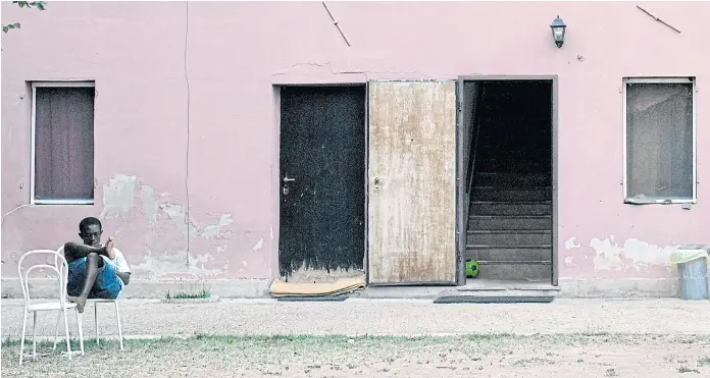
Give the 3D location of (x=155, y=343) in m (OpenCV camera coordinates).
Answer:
(-1.59, 1.24, 8.91)

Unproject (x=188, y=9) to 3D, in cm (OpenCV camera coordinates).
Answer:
(-185, -199, 1237)

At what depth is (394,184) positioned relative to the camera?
12.1 metres

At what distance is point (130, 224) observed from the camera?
12398mm

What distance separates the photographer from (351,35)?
1223cm

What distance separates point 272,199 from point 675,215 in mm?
4363

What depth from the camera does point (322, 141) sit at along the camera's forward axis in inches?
492

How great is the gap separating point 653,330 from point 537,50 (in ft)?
12.6

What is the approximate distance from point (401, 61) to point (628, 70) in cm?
245

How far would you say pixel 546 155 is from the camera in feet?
51.8

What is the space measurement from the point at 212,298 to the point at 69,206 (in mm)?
1948

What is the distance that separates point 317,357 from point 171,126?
4941 mm

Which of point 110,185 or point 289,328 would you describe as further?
point 110,185

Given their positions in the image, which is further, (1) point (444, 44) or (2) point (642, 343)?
(1) point (444, 44)

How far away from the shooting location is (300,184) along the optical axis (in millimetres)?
12547

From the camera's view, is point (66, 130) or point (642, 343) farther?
point (66, 130)

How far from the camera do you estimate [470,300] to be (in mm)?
11727

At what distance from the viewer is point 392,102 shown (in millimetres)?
12102

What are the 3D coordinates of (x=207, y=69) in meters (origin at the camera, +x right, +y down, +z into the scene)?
(-1.63, -1.32, 12.34)

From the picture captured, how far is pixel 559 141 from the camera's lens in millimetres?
12062

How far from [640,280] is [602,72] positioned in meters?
2.27
